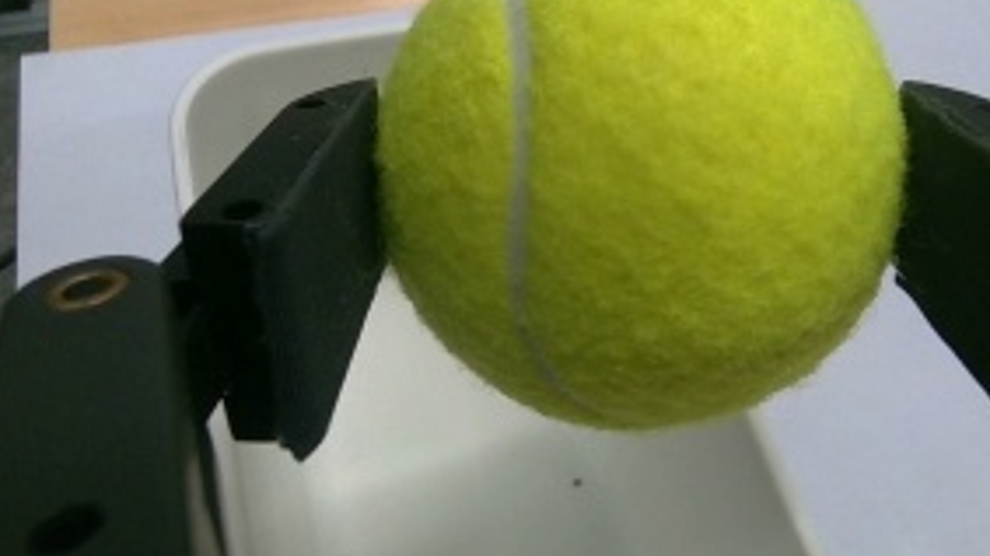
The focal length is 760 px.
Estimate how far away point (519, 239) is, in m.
0.09
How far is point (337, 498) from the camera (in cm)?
21.7
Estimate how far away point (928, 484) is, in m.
0.24
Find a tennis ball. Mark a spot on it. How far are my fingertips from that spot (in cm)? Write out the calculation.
Where the fingertips would meet: pixel (621, 166), depth ≈ 10.8 cm
Tennis ball: pixel (641, 141), depth ≈ 8.0 cm
Ahead = object depth - fingertip depth = 8.0 - 10.8 = -2.8 cm
Right of the fingertips ≈ 0.1 cm
Down from the fingertips ≈ -0.1 cm
Distance = √(ahead² + right² + down²) = √((-2.8)² + 0.1² + (-0.1)²) = 2.8 cm
